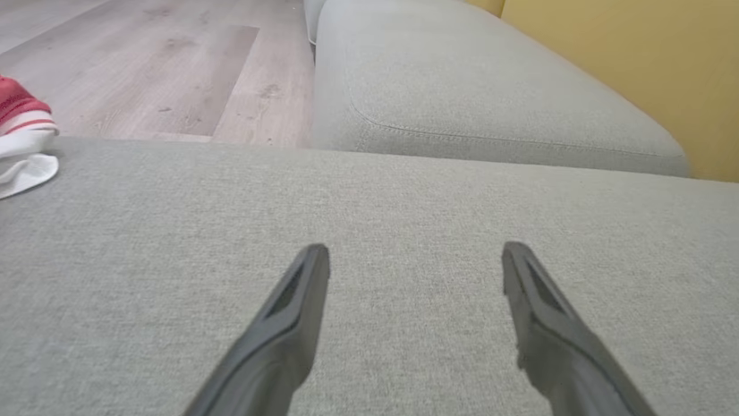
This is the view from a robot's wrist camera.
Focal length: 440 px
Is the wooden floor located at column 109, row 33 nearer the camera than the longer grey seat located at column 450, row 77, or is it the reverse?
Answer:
The longer grey seat.
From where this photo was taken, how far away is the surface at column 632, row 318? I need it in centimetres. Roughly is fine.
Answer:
Approx. 22 cm.
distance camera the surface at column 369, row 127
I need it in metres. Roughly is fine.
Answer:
Approx. 0.56 m.
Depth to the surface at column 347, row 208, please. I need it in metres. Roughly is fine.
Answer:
Approx. 0.29 m.
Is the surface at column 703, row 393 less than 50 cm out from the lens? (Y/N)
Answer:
Y.
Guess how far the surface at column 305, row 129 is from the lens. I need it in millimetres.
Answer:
Approx. 1285 mm.
